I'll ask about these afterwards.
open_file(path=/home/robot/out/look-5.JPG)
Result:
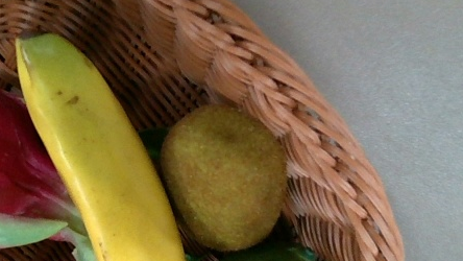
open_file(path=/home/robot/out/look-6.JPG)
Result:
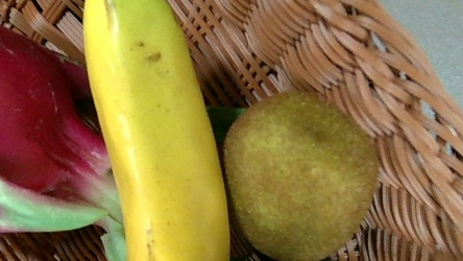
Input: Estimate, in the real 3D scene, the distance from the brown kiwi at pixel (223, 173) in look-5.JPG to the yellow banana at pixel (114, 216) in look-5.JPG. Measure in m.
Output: Roughly 0.045 m
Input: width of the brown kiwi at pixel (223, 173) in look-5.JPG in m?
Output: Roughly 0.051 m
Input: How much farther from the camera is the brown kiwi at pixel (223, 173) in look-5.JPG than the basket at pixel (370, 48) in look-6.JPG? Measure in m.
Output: 0.035 m
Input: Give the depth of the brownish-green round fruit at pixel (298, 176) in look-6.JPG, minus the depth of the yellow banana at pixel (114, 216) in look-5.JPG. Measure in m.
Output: -0.027 m
